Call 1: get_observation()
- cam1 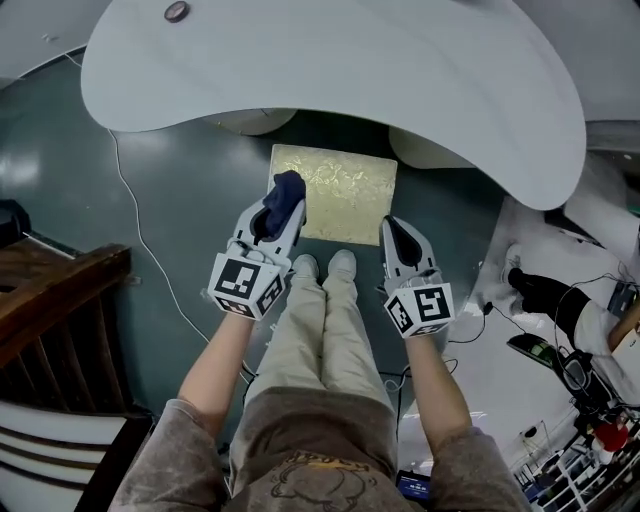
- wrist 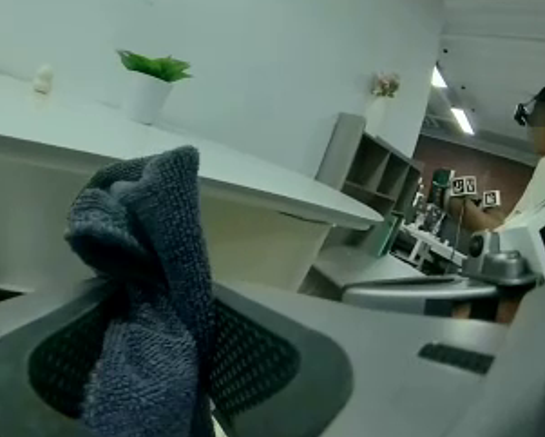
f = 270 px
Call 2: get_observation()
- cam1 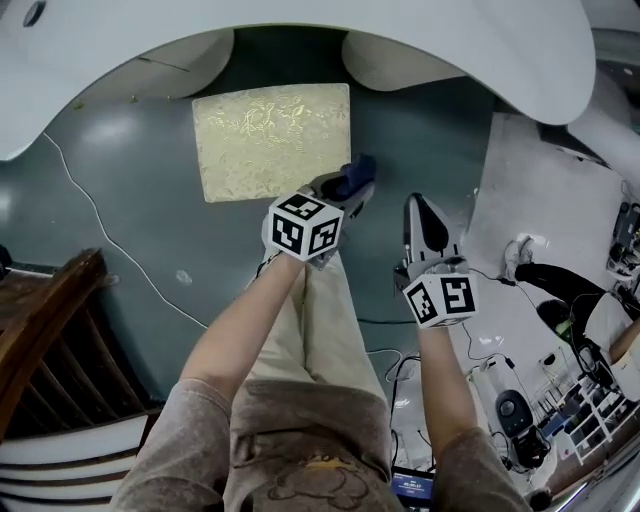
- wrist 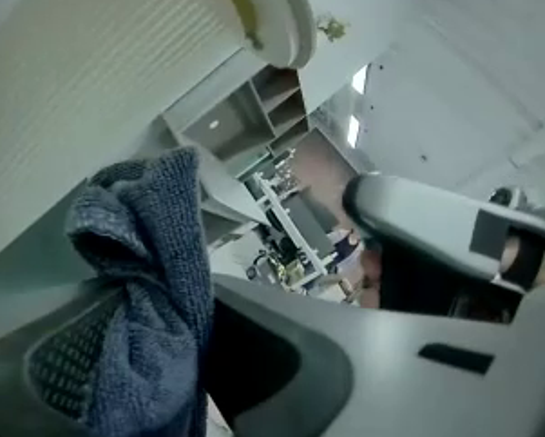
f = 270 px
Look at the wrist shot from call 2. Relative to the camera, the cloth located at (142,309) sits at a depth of 9.0 centimeters.
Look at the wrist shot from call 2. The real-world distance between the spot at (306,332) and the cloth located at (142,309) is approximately 5.4 centimeters.
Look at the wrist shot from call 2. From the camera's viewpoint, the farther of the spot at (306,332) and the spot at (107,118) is the spot at (107,118).
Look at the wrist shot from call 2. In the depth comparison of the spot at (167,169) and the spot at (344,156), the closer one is the spot at (167,169).
